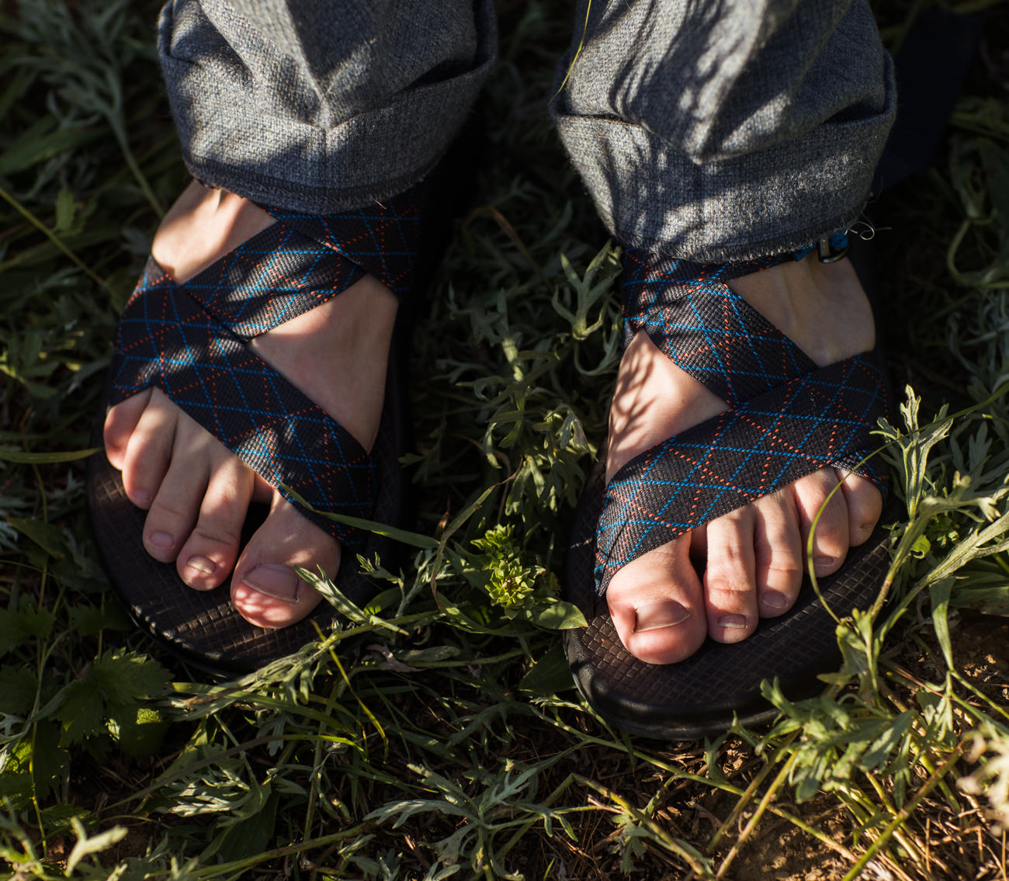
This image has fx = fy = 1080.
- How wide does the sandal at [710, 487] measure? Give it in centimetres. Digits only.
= 10.6
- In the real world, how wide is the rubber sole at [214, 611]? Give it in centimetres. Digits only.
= 11.1
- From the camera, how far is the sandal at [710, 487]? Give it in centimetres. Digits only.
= 37.9
